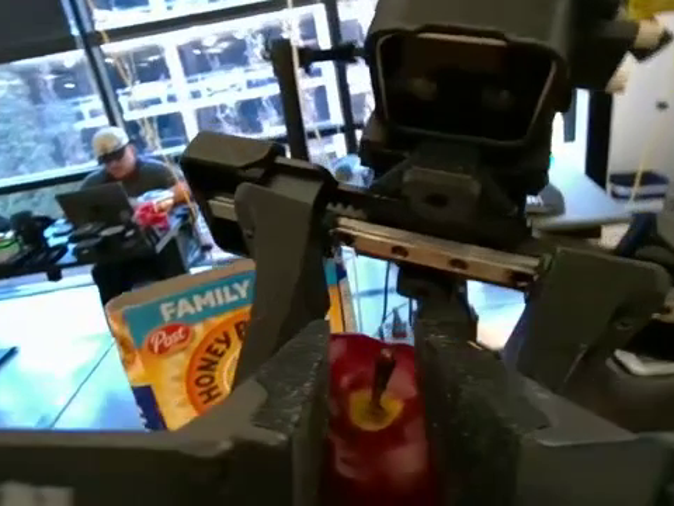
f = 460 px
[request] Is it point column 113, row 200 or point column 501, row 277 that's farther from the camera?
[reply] point column 113, row 200
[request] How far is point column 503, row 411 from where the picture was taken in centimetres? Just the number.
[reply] 6.4
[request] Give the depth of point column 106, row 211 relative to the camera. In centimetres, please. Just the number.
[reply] 214.2
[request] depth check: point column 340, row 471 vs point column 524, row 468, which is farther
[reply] point column 340, row 471
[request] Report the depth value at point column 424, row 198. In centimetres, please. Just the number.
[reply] 15.5
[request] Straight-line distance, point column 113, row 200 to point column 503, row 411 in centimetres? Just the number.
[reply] 235.4
